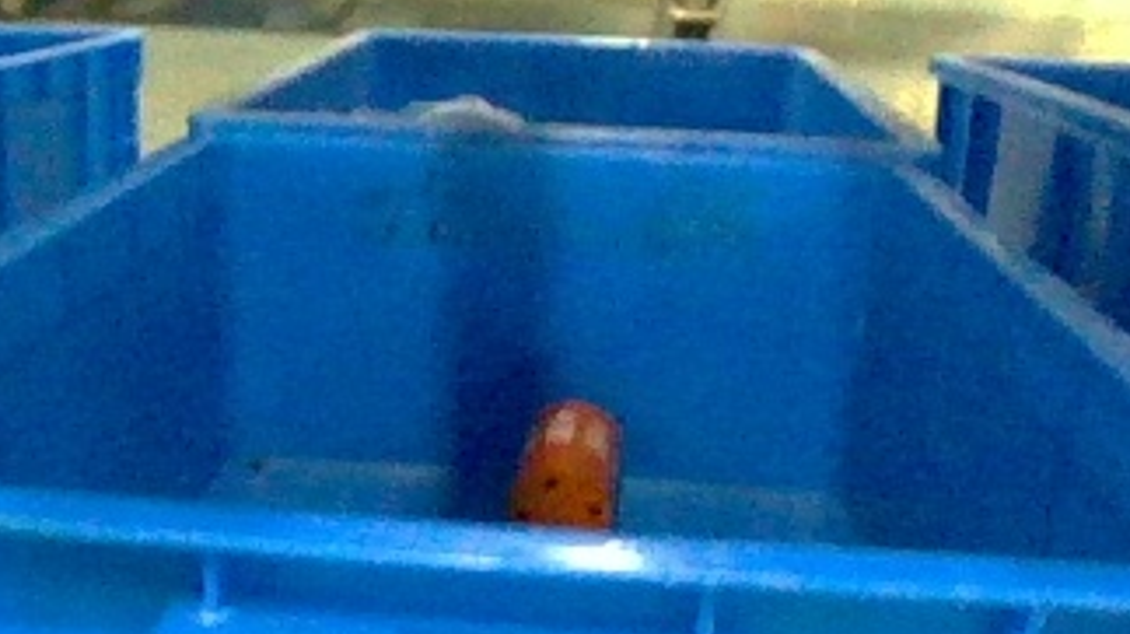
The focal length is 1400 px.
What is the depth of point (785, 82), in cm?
107.1
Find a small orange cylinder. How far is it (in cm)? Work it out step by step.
Location: (568, 467)
Edges: (518, 461), (619, 467)
Size in the image = sqrt((619 - 518)^2 + (467 - 461)^2) = 101 px
Physical size ≈ 4.5 cm
Depth = focal length * physical size / size in the image = 1400 * 4.5 / 101 = 62.4 cm
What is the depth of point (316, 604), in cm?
24.5
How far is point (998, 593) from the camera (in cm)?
22.7
